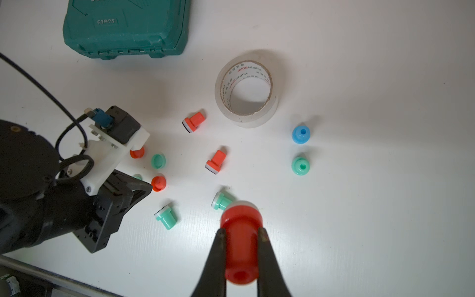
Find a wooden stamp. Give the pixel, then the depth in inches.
No wooden stamp visible
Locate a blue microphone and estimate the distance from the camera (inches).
No blue microphone in view
Camera distance of the green stamp at (300, 165) in inches?
9.6 inches
Give a pixel on a blue stamp, and its distance along the optical axis in inches.
(300, 134), 9.4 inches
Where in the image do you see a red stamp, and how far from the camera (in inches)?
(241, 247), 3.1 inches
